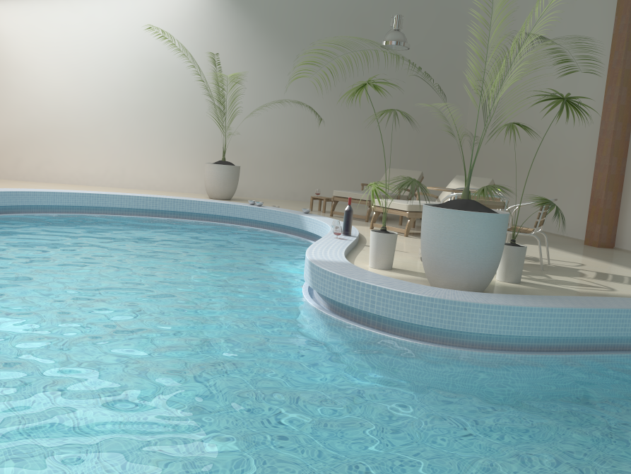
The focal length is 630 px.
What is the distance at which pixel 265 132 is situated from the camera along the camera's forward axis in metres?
12.6

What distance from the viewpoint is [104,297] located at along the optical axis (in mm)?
4739

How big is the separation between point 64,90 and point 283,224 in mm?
5299

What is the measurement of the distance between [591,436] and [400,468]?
1083 millimetres

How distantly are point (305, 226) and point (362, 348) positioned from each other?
5077mm

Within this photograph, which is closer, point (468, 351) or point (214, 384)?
point (214, 384)

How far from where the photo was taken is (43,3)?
37.0 feet

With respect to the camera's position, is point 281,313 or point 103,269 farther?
point 103,269

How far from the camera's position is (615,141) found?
353 inches

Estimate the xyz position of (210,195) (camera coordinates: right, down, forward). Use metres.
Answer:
(-1.92, -0.76, 11.52)

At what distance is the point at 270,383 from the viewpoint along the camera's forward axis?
3290 mm

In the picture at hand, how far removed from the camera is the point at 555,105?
5.57 m

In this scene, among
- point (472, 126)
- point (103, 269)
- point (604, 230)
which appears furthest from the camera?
point (472, 126)

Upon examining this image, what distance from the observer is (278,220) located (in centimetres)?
956

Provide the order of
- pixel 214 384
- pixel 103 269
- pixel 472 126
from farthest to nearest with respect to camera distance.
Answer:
pixel 472 126
pixel 103 269
pixel 214 384

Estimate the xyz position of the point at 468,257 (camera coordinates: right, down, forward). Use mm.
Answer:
(1123, 147, 4577)

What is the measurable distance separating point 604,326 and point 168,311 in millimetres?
3072

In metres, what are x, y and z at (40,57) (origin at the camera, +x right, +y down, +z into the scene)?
(-5.00, -3.26, 11.41)

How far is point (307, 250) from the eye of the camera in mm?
5721

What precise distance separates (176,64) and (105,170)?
2427 mm

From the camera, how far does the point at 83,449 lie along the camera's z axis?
242 centimetres

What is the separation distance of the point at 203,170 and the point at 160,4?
3210 millimetres

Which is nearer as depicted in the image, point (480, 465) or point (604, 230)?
point (480, 465)
